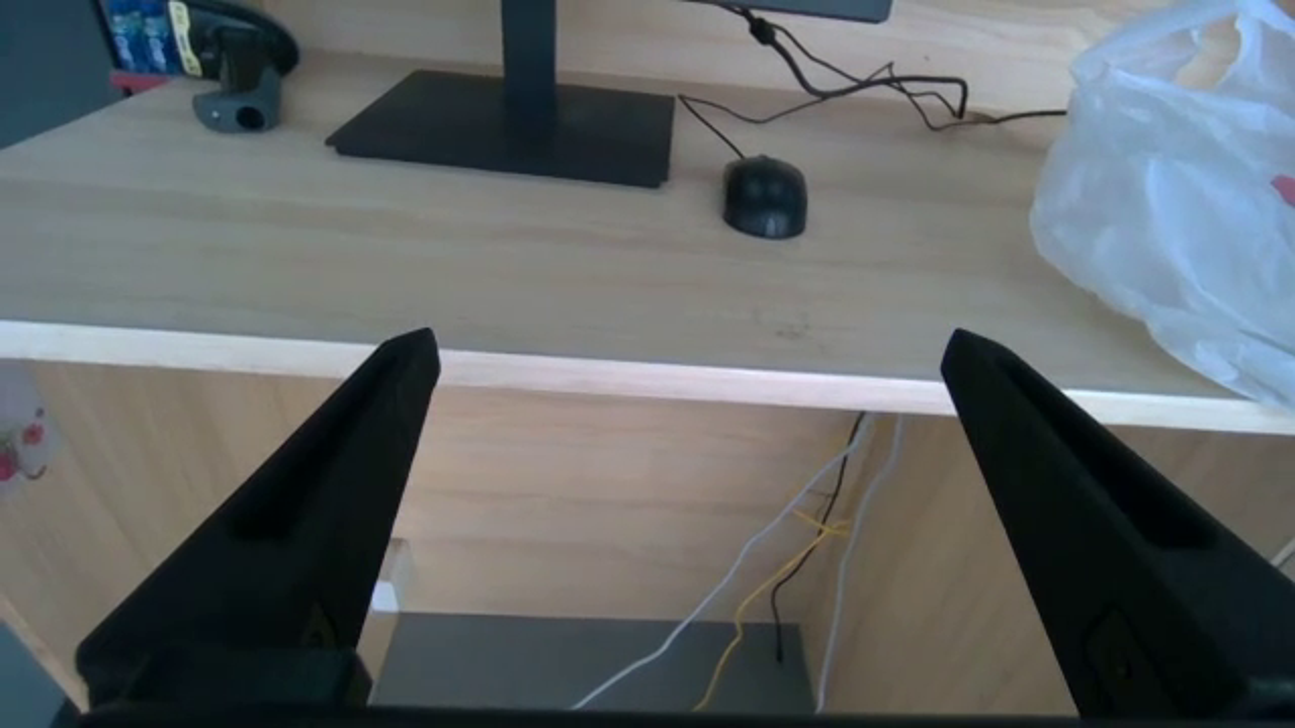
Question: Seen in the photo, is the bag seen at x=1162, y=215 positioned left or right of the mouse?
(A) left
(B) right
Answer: (B)

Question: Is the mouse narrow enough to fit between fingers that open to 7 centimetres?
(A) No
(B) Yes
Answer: (B)

